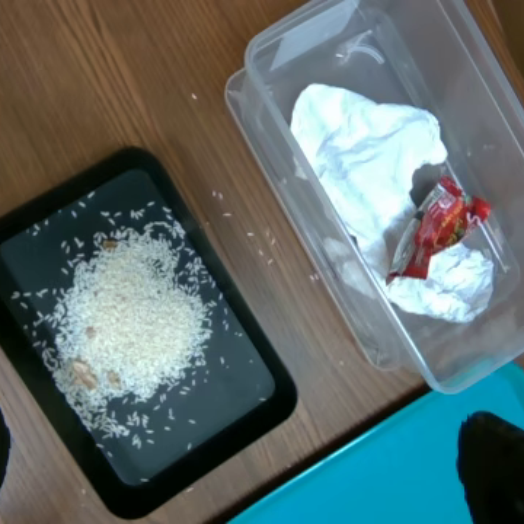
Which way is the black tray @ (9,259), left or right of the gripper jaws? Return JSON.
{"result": "left"}
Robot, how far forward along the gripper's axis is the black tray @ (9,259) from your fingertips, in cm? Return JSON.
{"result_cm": 29.7}
